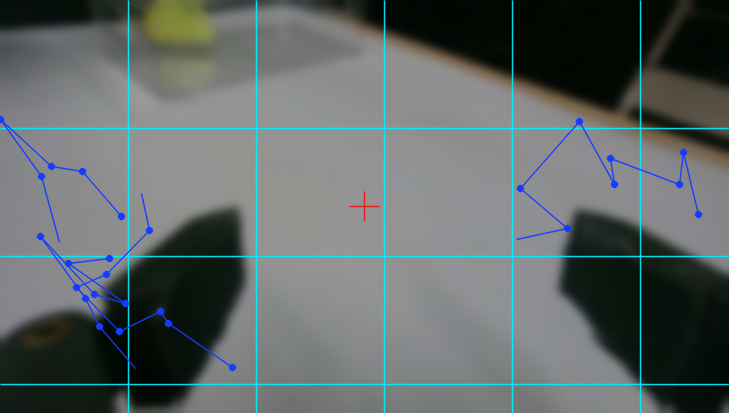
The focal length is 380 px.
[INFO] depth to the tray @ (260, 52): 41 centimeters
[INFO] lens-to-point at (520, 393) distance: 16 centimeters
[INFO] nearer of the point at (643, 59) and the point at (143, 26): the point at (143, 26)
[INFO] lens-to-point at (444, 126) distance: 34 centimeters
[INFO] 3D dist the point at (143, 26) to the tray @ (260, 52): 13 centimeters
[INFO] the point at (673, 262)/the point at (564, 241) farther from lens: the point at (564, 241)
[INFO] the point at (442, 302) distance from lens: 19 centimeters
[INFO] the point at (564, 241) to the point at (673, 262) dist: 18 centimeters
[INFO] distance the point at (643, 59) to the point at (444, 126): 156 centimeters
